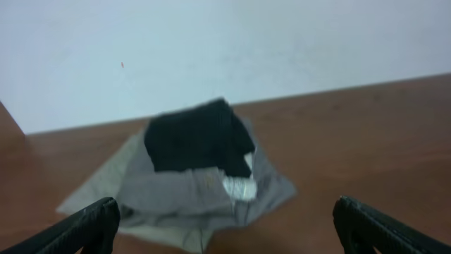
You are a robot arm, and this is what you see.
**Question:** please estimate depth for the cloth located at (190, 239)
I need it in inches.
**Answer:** 13.0 inches

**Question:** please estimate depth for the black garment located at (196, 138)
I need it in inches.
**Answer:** 15.7 inches

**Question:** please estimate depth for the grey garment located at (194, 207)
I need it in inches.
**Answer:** 12.1 inches

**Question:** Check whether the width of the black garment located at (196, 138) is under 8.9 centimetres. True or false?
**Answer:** false

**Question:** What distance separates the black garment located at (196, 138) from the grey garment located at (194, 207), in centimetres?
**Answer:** 12.7 centimetres

